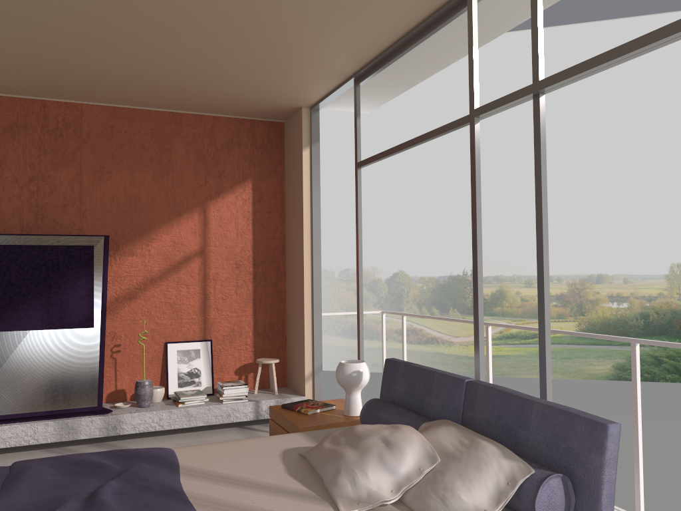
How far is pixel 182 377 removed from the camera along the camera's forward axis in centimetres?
586

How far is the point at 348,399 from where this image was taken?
12.4 ft

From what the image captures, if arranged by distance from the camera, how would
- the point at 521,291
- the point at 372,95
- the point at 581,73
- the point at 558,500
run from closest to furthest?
the point at 558,500
the point at 581,73
the point at 372,95
the point at 521,291

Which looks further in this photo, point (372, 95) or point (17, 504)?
point (372, 95)

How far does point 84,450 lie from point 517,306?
18573 mm

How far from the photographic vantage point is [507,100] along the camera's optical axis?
10.4 ft

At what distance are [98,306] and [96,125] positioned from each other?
5.84 feet

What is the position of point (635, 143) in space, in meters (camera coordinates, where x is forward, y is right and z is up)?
(20.51, 10.26, 3.90)

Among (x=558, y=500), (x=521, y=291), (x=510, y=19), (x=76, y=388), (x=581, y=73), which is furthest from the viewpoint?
(x=521, y=291)

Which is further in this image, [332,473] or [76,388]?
[76,388]

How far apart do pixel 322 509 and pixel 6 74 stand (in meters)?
4.49

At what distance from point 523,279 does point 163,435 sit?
1801 centimetres

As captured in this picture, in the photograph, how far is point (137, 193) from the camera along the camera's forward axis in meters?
5.82

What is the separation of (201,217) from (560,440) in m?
4.59

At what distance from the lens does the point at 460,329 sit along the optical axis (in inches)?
867

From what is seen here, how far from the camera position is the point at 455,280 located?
2212cm

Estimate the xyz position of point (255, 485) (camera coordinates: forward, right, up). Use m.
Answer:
(2.53, -0.37, -0.99)

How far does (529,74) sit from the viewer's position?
70.8 feet

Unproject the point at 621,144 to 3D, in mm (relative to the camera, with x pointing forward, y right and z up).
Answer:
(20639, 9833, 3875)

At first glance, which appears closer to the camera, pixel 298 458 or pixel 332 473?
pixel 332 473

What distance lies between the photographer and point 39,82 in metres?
5.09

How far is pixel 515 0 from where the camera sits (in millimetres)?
3682

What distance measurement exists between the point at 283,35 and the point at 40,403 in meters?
3.62
